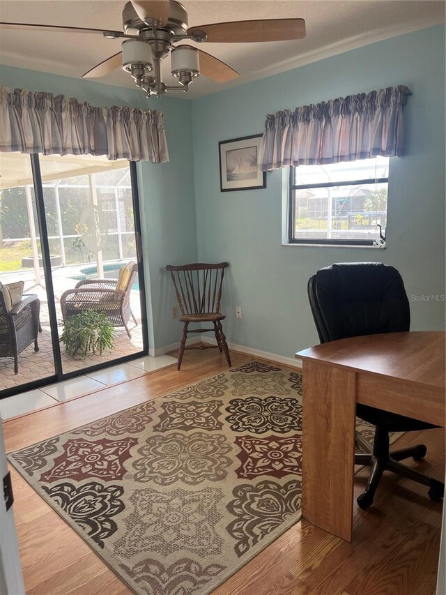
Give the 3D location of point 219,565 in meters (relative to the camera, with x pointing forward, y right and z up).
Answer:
(1.70, -0.01, -1.07)

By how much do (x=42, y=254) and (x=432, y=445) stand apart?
310cm

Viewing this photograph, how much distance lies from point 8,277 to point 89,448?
1575mm

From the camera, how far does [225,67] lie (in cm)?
227

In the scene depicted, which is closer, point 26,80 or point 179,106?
point 26,80

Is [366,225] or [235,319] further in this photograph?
[235,319]

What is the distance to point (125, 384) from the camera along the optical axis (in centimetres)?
357

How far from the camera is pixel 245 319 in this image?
4207mm

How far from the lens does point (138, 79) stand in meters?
1.91

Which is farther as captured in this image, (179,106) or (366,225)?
(179,106)

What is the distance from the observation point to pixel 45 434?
2.79m

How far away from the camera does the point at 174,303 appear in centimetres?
441

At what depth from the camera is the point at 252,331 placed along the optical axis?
164 inches

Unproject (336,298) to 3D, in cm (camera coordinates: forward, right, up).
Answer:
(217, 58, 0)

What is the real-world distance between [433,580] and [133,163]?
12.2 ft

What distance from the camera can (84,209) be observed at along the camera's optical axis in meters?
3.70

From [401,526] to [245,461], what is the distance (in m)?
0.85

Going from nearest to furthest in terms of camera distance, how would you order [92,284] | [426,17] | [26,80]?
[426,17], [26,80], [92,284]

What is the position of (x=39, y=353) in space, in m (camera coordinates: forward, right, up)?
(3.69, -1.59, -0.48)

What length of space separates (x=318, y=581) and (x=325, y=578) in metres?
0.03

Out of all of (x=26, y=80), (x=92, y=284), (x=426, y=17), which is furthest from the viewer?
(x=92, y=284)

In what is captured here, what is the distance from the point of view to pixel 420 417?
1.56 metres

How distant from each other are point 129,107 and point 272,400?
2.76 m
